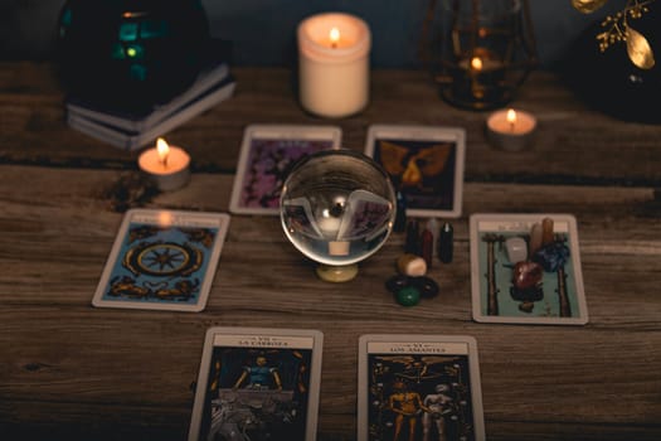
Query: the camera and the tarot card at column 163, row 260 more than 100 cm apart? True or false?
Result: false
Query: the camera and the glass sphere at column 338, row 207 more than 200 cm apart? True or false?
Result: false
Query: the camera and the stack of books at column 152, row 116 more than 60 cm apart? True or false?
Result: true
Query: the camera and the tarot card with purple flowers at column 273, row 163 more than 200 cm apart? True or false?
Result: false
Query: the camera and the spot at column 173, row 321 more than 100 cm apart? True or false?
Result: false
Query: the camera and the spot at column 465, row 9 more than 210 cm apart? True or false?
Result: false
